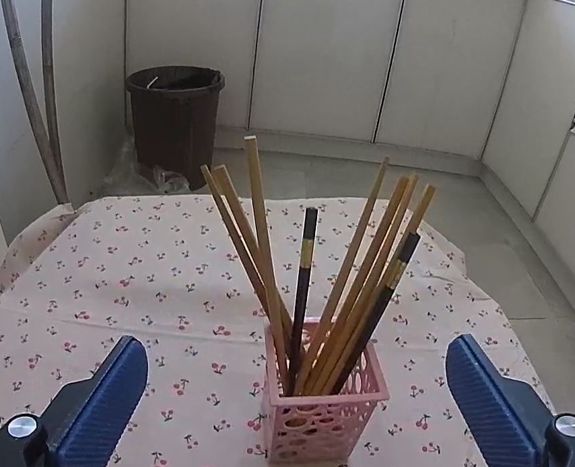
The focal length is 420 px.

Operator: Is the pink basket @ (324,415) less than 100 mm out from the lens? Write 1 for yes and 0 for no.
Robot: 0
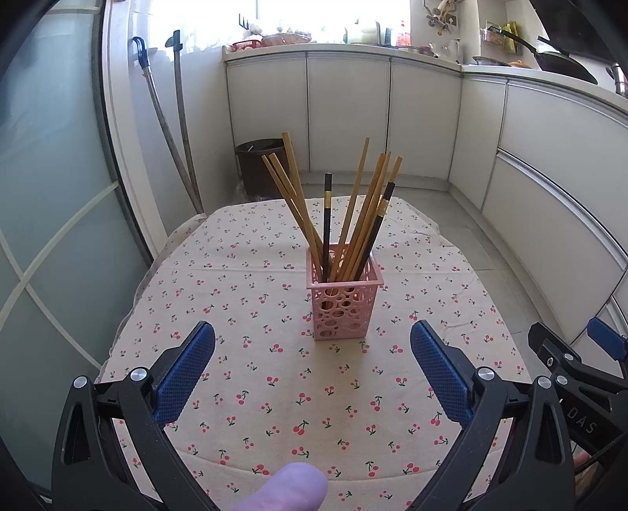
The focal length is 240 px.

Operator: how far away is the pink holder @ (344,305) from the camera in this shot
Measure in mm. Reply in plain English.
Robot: Seen from the camera, the pink holder @ (344,305) lies at a depth of 256 mm.
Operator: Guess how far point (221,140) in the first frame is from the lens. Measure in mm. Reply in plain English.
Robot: The distance from the camera to point (221,140) in the first frame is 1290 mm.
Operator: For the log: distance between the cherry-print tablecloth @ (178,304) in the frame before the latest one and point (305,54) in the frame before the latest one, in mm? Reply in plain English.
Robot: Point (305,54) in the frame before the latest one lies at a distance from the cherry-print tablecloth @ (178,304) in the frame before the latest one of about 933 mm.
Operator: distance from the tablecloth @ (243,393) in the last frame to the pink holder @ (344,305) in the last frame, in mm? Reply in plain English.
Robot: The pink holder @ (344,305) in the last frame lies at a distance from the tablecloth @ (243,393) in the last frame of about 155 mm.
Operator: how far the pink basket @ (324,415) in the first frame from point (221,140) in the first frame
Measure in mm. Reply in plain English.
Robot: The pink basket @ (324,415) in the first frame and point (221,140) in the first frame are 1138 mm apart.
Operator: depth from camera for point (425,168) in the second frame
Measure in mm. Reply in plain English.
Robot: From the lens, point (425,168) in the second frame is about 1188 mm away.
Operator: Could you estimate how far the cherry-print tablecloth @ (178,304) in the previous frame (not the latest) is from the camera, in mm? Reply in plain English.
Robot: The picture puts the cherry-print tablecloth @ (178,304) in the previous frame (not the latest) at a depth of 424 mm.
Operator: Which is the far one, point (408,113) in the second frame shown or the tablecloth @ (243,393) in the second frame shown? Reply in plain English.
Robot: Comparing the tablecloth @ (243,393) in the second frame shown and point (408,113) in the second frame shown, the more distant object is point (408,113) in the second frame shown.
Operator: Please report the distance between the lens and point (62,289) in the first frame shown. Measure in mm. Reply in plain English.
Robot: The range from the camera to point (62,289) in the first frame shown is 421 mm.
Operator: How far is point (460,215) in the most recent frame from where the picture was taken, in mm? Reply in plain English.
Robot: Relative to the camera, point (460,215) in the most recent frame sits at a depth of 1066 mm.
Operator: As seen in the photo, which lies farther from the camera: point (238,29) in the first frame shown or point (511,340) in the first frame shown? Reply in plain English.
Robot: For point (238,29) in the first frame shown versus point (511,340) in the first frame shown, the deeper object is point (238,29) in the first frame shown.
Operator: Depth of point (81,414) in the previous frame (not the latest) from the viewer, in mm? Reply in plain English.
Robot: From the lens, point (81,414) in the previous frame (not the latest) is about 81 mm away.
